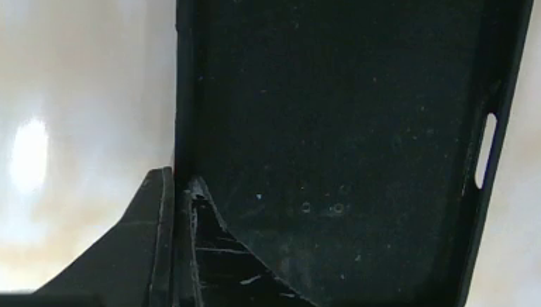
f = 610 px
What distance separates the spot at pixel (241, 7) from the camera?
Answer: About 13.9cm
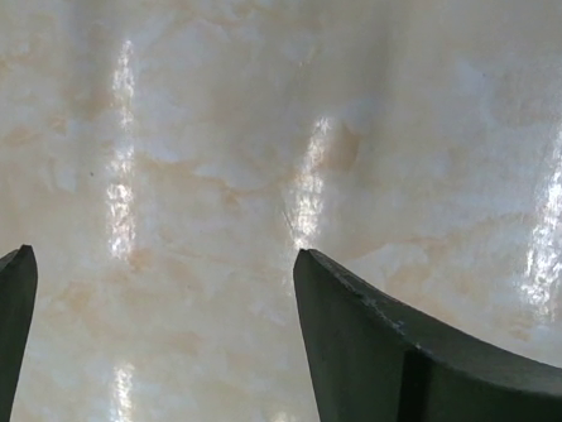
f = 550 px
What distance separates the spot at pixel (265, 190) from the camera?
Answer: About 24.2cm
